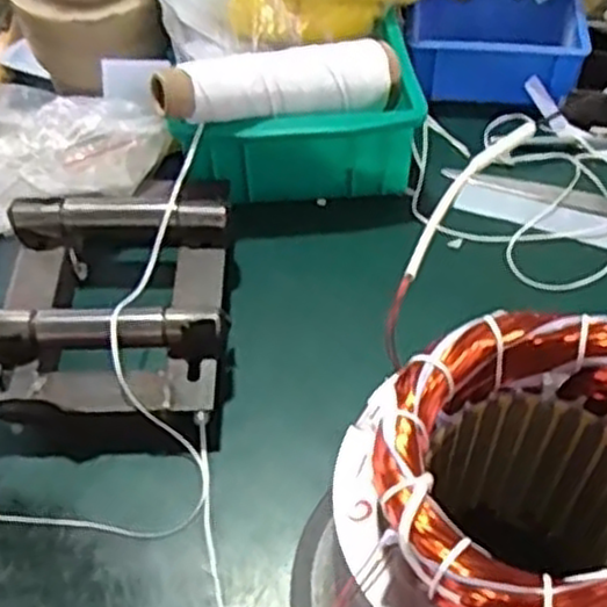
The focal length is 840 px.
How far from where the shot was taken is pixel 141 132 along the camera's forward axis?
1.951 feet

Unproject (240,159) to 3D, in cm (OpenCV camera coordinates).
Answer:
(-4.3, -9.8, 60.4)

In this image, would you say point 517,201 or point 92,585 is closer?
point 92,585

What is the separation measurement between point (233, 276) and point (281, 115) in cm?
11.3

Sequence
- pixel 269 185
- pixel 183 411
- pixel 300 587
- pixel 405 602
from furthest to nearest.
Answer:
pixel 269 185 > pixel 183 411 > pixel 300 587 > pixel 405 602

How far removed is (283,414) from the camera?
52.5 centimetres

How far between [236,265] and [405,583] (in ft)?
1.085

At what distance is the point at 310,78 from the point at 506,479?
318 millimetres

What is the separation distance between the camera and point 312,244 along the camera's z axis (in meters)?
0.619

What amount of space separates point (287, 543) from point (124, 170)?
285mm

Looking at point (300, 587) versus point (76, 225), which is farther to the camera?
point (76, 225)

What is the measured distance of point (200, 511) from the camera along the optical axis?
469 mm

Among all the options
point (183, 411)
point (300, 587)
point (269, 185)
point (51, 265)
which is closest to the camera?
point (300, 587)

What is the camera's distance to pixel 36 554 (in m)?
0.453

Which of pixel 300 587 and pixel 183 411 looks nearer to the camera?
pixel 300 587

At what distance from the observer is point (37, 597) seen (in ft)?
1.421

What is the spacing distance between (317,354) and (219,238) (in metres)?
0.101

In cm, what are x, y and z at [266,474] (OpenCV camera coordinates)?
(-2.2, 10.2, 49.6)

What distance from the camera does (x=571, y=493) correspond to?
371mm

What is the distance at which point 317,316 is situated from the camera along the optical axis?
0.574 meters

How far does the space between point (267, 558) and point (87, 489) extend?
0.113 meters

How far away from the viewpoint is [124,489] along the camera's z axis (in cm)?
48.2

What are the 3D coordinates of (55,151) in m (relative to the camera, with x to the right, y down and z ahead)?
(-0.157, -0.095, 0.563)
